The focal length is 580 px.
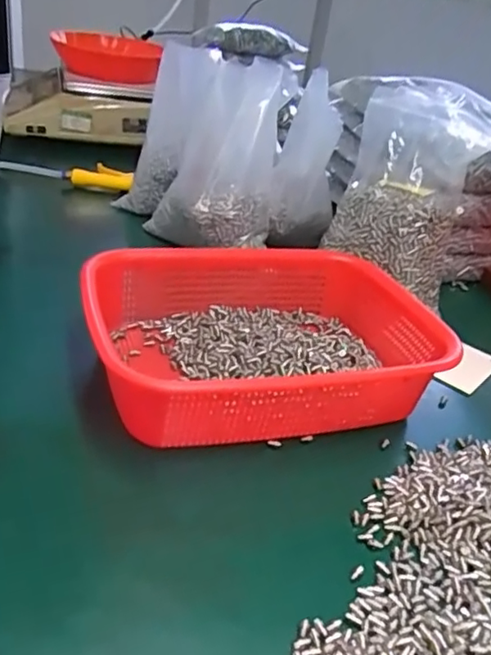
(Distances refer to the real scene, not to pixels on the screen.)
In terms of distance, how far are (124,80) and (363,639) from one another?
3.195 feet

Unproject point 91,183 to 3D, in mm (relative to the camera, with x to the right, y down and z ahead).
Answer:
(-232, -216, 874)

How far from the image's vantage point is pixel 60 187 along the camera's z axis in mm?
869

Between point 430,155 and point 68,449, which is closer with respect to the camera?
point 68,449

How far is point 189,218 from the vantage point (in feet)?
2.202

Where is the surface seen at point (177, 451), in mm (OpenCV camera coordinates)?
(-49, 90, 422)

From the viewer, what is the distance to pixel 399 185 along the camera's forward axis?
0.641 metres

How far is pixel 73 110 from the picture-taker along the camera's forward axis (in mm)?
967

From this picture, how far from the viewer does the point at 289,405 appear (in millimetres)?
423

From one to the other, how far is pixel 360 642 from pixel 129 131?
92.0cm

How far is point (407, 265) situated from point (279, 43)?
810mm

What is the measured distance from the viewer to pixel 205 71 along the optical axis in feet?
2.126

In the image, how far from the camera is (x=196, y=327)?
540 mm

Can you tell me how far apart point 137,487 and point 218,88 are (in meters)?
0.446

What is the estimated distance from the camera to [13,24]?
1569 millimetres

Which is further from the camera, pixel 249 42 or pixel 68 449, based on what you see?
pixel 249 42

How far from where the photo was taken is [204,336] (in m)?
0.527

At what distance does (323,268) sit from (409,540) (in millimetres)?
285

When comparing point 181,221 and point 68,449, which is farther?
point 181,221

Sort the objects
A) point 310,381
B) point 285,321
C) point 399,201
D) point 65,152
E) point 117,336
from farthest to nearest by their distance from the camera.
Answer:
point 65,152 → point 399,201 → point 285,321 → point 117,336 → point 310,381

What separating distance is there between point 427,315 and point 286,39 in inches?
36.79

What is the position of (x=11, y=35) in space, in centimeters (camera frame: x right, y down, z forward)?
(-67.8, -84.3, 167.3)

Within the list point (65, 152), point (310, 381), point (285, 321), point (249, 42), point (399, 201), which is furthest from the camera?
point (249, 42)
